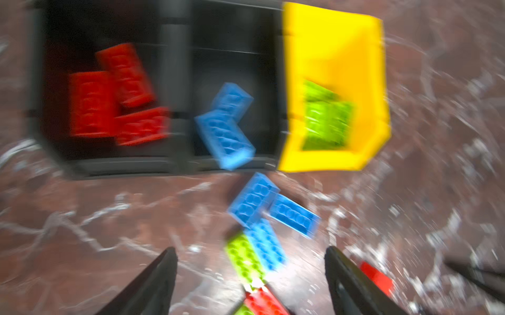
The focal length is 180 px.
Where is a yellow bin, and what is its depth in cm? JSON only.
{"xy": [334, 42], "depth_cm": 24.7}
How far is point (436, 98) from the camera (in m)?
0.338
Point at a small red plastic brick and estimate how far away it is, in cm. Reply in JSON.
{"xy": [118, 58], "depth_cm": 21.3}
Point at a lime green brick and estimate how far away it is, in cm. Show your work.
Pixel: (244, 258)
Edges: (234, 238), (254, 279)
Span in pixels = √((254 - 234)² + (279 - 238)²) = 46 px
True span ≈ 5.8 cm
Distance = focal length × true span / span in pixels = 180 × 5.8 / 46 = 22.7 cm
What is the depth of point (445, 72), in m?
0.346
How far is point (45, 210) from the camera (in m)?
0.212
